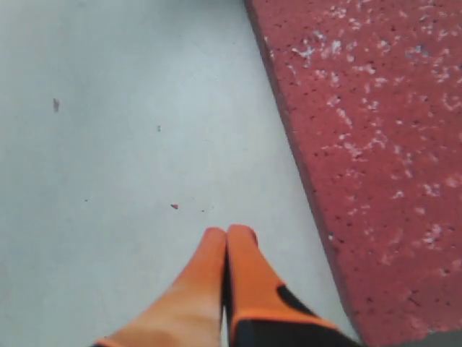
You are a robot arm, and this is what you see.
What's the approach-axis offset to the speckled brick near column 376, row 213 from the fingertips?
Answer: 0.9 in
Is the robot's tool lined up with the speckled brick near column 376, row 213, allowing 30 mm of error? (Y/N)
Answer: N
